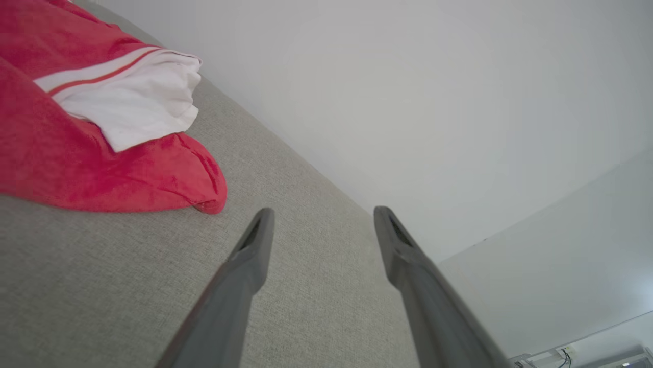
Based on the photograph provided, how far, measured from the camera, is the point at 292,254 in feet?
0.850

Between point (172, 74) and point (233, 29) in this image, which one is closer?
point (172, 74)

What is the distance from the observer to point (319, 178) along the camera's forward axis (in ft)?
1.337

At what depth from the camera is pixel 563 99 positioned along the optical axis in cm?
52.9

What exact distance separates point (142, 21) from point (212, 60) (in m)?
0.134

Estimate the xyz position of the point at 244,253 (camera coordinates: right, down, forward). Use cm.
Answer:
(-2.6, 2.5, 8.1)

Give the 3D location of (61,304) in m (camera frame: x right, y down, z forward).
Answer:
(-0.150, 0.072, 0.132)

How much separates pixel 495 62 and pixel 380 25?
249mm

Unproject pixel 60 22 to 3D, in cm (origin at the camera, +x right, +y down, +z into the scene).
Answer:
(-19.3, -11.4, 16.8)

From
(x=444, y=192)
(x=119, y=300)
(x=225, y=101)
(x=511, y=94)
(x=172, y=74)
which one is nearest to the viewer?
(x=119, y=300)

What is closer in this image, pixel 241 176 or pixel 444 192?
pixel 241 176

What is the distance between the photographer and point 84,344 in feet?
0.426

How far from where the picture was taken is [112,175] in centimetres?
17.9

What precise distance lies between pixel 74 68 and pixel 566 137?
2.873 feet

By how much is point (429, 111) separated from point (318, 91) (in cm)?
24.9

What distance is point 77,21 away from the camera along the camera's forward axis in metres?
0.182

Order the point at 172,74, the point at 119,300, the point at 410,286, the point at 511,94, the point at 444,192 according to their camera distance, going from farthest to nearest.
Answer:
the point at 444,192 > the point at 511,94 > the point at 172,74 > the point at 119,300 > the point at 410,286

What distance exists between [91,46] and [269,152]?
0.209m

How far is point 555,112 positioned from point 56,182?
81.7cm

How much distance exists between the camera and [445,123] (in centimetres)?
56.4

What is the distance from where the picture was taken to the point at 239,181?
0.276m

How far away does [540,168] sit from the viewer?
63.4 cm

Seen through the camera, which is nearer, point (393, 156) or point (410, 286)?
point (410, 286)
